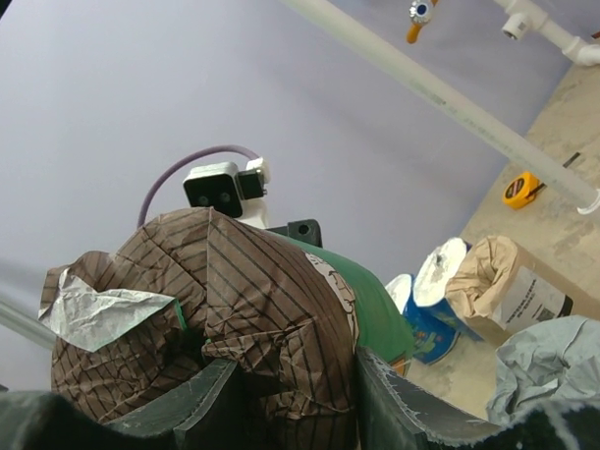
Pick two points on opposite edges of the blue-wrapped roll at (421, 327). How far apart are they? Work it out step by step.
Real span ≈ 13.6 cm
Opposite edges: (387, 285), (444, 354)
Span in pixels = √((444 - 387)² + (354 - 285)²) = 89 px
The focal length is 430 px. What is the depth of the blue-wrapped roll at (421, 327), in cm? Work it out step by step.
Depth = focal length × real span / span in pixels = 430 × 13.6 / 89 = 65.7 cm
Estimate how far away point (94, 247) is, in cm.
80.9
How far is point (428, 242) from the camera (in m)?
0.851
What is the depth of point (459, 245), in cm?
57.0
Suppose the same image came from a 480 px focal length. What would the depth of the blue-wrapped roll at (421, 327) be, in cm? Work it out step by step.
Depth = focal length × real span / span in pixels = 480 × 13.6 / 89 = 73.3 cm
